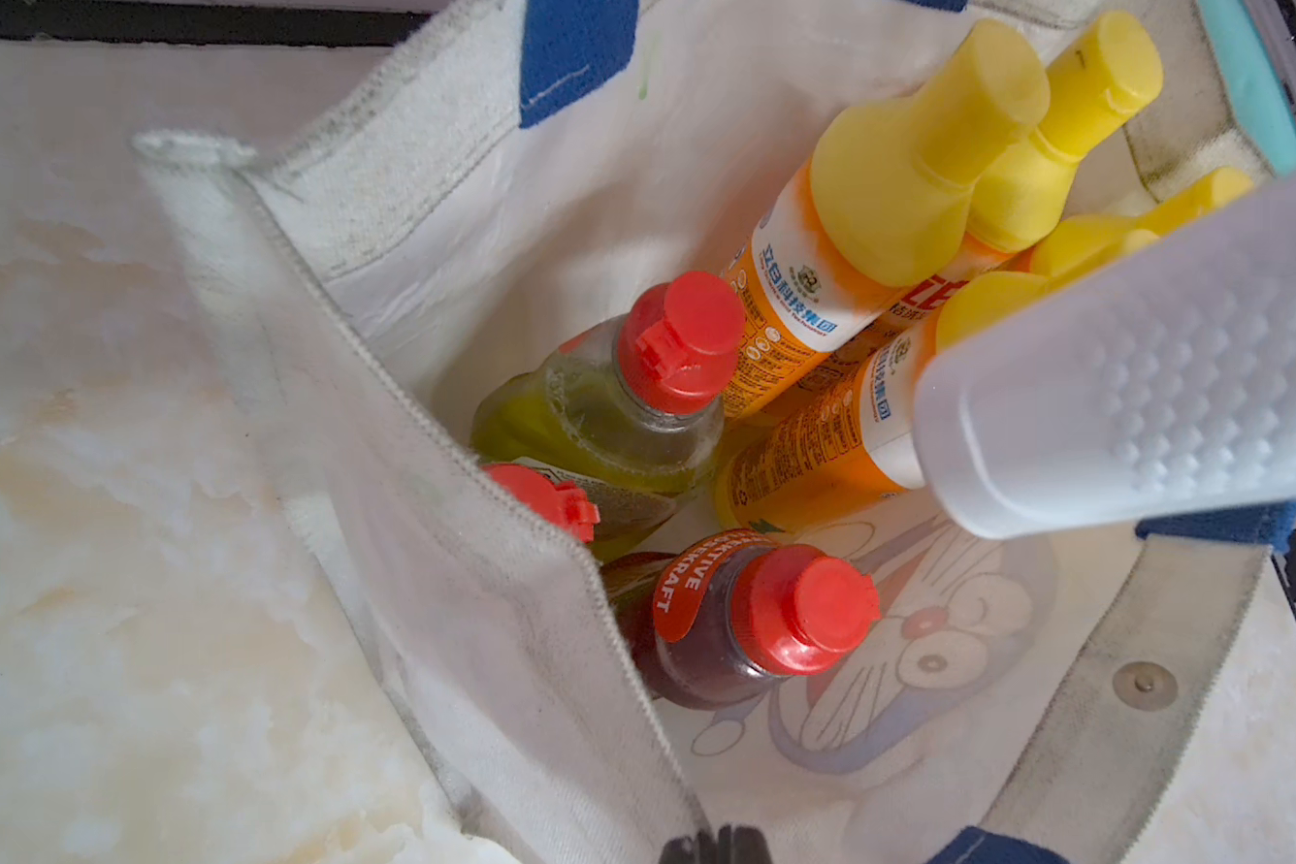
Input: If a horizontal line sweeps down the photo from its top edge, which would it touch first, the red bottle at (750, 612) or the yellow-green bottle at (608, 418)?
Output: the yellow-green bottle
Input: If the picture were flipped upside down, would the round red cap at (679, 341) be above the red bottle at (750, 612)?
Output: no
